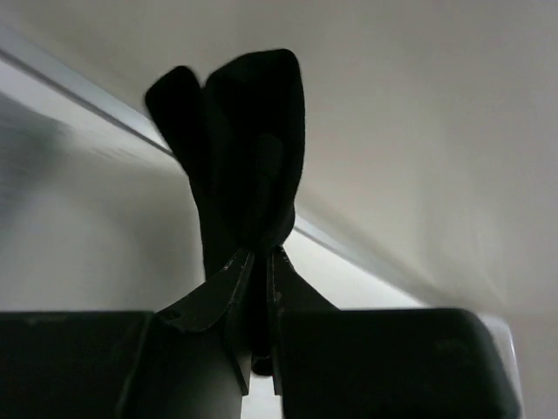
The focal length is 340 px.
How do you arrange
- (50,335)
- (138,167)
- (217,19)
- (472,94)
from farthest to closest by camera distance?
(138,167), (472,94), (217,19), (50,335)

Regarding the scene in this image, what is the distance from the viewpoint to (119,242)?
296 millimetres

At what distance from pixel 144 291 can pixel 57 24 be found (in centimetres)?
23.0

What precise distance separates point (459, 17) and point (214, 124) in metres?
0.176

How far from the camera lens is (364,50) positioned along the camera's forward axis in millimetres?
245

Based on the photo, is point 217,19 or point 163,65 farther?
point 163,65

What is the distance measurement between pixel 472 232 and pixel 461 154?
205 mm

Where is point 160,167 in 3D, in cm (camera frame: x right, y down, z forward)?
(-11.2, -4.7, 33.9)

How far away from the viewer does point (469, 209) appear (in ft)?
1.411

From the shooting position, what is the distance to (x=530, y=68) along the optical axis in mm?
236

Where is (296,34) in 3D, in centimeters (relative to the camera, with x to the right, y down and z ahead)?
(1.7, -12.9, 24.3)

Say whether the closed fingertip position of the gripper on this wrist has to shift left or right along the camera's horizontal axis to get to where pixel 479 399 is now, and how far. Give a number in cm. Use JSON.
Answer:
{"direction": "right", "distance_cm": 2.3}

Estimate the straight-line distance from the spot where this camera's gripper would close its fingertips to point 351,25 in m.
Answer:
0.176

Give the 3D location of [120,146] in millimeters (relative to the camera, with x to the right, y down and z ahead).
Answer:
(-141, -63, 314)

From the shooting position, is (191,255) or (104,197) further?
(191,255)

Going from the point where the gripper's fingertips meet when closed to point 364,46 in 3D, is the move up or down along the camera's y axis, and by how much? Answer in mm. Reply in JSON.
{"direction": "up", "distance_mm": 137}

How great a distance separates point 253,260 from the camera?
11.9 cm

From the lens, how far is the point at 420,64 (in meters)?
0.247

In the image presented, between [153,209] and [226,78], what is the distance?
0.201 m

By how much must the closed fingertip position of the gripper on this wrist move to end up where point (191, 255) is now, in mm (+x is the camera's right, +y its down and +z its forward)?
(-78, 25, 195)

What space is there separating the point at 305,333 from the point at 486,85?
0.967 feet

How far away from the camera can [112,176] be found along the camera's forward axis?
303 millimetres

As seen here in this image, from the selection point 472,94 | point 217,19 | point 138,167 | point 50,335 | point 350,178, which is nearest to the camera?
point 50,335

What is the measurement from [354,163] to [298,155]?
243mm

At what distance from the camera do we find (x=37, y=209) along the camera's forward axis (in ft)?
0.841

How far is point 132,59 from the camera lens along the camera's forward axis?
0.289 metres

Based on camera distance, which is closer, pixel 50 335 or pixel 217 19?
pixel 50 335
